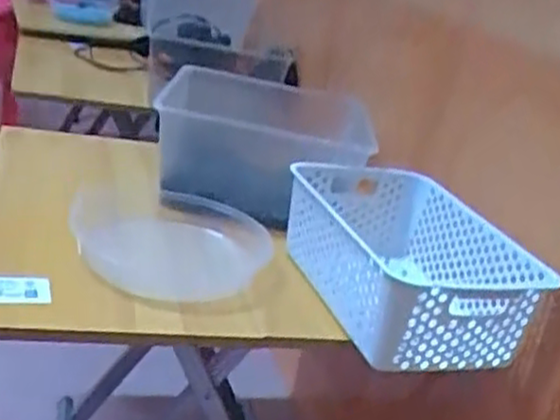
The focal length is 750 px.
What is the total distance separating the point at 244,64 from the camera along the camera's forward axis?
59.55 inches

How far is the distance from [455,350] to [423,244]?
246mm

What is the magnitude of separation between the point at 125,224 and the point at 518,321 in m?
0.476

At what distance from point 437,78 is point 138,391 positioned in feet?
2.397

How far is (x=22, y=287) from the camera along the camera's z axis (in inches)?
29.73

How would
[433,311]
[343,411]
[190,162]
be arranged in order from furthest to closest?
[343,411]
[190,162]
[433,311]

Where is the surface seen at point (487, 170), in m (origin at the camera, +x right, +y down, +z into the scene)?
(0.266, -0.050, 0.957)

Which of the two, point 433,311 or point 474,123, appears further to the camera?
point 474,123

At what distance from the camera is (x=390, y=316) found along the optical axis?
0.709 meters

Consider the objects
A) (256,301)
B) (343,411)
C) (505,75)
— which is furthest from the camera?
(343,411)

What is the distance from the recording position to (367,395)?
1.339m

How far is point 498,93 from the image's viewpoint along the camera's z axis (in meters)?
0.899

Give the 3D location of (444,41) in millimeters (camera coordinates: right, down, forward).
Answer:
(200, -206, 913)

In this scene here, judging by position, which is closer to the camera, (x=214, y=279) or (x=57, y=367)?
(x=214, y=279)

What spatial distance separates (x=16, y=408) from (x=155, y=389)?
0.260 metres

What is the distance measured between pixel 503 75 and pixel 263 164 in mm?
317

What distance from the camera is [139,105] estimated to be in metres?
1.530

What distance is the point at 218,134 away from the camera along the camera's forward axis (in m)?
0.942

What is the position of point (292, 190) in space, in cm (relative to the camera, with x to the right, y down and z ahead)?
(1.5, -2.3, 88.0)

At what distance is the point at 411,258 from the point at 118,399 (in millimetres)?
566

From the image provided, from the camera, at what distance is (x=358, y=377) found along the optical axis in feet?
4.446

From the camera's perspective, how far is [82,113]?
170.4 cm

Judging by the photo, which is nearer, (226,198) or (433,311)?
(433,311)
